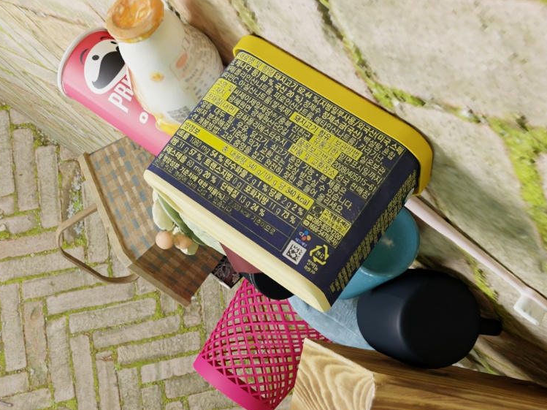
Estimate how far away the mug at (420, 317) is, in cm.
59.7
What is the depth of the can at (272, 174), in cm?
39.9
